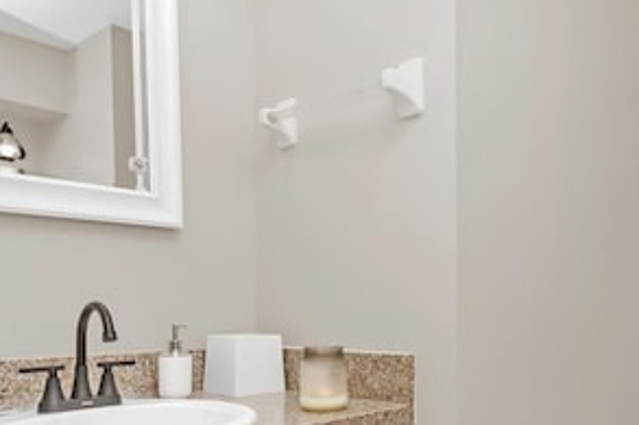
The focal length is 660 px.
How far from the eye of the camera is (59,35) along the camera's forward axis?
1769mm

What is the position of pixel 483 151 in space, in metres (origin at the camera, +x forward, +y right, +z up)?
(1.54, 0.39, 0.14)

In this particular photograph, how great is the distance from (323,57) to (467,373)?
92cm

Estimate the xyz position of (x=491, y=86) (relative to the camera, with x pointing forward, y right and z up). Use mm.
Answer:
(1586, 418, 303)

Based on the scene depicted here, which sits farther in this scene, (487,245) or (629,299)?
(629,299)

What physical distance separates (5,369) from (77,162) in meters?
0.50

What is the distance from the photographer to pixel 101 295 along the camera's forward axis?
1.74 meters

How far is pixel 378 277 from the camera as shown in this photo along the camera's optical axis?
5.31ft

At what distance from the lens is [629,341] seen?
210 centimetres

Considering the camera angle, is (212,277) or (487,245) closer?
(487,245)

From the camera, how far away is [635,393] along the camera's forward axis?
211cm

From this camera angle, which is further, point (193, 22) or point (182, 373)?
point (193, 22)

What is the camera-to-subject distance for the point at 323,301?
1754mm

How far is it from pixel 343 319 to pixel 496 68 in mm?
727

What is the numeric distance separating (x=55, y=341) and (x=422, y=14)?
1.13 m

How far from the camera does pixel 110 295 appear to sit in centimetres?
175

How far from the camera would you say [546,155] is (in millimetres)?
1757

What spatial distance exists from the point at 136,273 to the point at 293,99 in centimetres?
62

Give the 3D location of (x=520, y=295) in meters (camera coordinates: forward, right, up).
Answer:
(1.61, 0.51, -0.21)

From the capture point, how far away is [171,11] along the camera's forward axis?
1918mm

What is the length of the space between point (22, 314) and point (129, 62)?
2.24 ft
